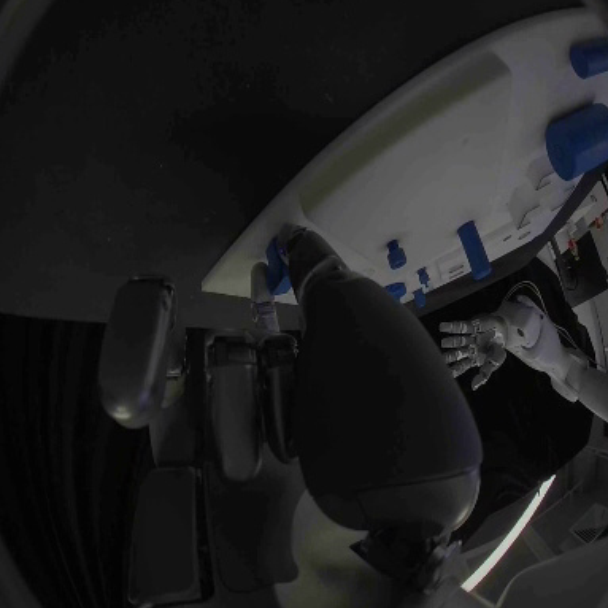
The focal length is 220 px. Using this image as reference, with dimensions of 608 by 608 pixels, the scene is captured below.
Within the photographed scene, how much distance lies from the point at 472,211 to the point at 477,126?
0.264 ft

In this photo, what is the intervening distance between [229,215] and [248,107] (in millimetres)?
57

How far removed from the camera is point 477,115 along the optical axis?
0.058 meters

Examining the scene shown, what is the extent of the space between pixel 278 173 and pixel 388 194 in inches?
2.26

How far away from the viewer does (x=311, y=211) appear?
10.1 cm

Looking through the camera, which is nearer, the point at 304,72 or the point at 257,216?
the point at 304,72

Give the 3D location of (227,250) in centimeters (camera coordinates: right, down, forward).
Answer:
(-5.4, -3.1, 14.5)

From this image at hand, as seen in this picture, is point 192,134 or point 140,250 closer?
point 192,134

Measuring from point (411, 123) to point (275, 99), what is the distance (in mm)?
56

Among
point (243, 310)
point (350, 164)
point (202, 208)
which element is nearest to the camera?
point (350, 164)

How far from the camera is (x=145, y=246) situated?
0.116 metres

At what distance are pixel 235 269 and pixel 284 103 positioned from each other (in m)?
0.107

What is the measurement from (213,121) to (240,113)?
0.011 m

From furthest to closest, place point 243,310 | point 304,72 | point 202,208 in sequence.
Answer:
point 243,310
point 202,208
point 304,72

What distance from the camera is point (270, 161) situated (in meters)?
0.096

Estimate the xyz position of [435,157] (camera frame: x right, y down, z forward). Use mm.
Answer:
(62, -56, 80)

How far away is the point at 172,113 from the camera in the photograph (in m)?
0.062

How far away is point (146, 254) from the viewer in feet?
0.402

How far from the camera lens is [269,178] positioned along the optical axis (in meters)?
0.104

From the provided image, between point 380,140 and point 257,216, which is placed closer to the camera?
point 380,140

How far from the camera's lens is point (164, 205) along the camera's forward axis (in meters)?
0.097

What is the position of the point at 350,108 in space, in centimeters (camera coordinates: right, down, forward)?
(2.0, -7.0, 7.8)

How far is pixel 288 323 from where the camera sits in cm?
34.5
